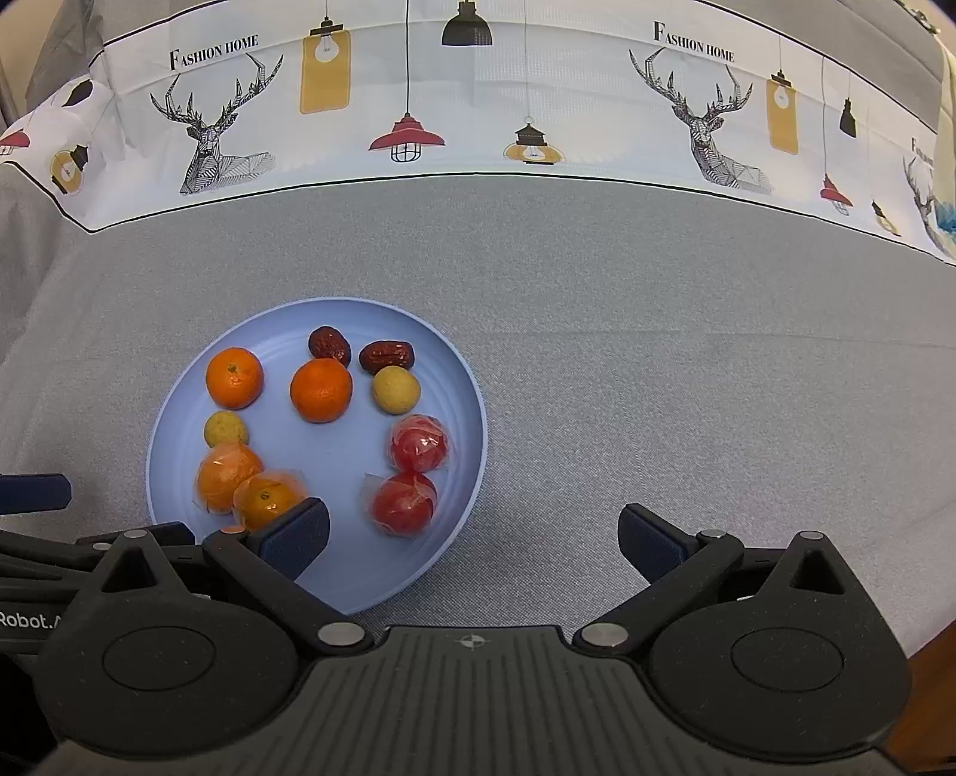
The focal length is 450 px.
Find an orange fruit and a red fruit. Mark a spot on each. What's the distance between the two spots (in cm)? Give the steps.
Orange fruit: pixel (320, 391), depth ≈ 23.8 cm
Red fruit: pixel (406, 499), depth ≈ 20.3 cm
Difference across the image ≈ 7.4 cm
Depth difference = 23.8 - 20.3 = 3.5 cm
Straight-line distance = √(difference across the image² + depth difference²) = √(7.4² + 3.5²) = 8.2 cm
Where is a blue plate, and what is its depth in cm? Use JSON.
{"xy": [363, 567], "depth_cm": 20.9}
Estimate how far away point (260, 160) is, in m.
0.42
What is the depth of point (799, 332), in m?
0.31
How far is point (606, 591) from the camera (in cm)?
20.7
